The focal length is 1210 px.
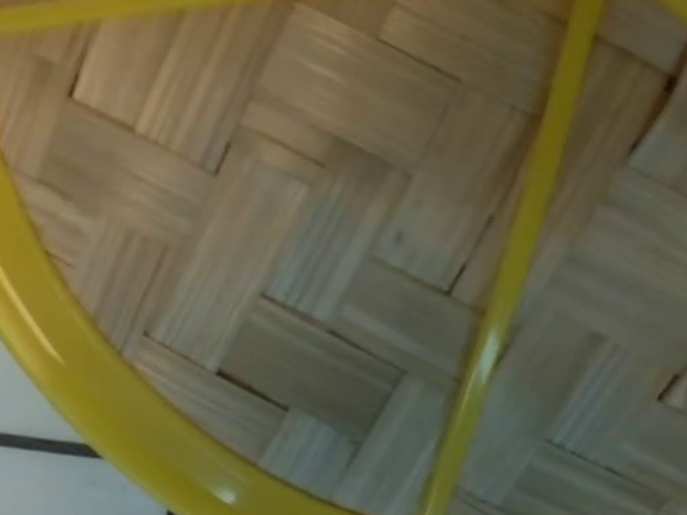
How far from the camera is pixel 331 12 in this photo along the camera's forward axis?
18.8cm

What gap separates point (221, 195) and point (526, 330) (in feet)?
0.174

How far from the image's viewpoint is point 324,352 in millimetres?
195

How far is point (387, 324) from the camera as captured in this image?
195 mm

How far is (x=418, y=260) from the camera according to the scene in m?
0.193

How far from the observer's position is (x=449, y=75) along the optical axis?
19.0 centimetres

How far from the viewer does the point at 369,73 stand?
0.620ft

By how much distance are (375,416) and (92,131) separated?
2.54 inches

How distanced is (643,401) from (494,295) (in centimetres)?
3.2

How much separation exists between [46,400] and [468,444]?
73 mm

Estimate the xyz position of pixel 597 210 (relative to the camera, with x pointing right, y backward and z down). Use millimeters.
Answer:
(39, -195, -7)

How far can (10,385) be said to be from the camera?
0.208 m

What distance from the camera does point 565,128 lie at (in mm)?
192

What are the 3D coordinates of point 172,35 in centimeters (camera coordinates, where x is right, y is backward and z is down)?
(-2.6, -18.9, -3.4)

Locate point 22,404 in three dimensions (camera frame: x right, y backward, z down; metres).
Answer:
(-0.056, -0.208, 0.026)

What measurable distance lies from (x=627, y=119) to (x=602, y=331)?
0.033 m

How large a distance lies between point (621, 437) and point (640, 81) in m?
0.058

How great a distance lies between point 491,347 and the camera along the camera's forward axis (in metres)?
0.197
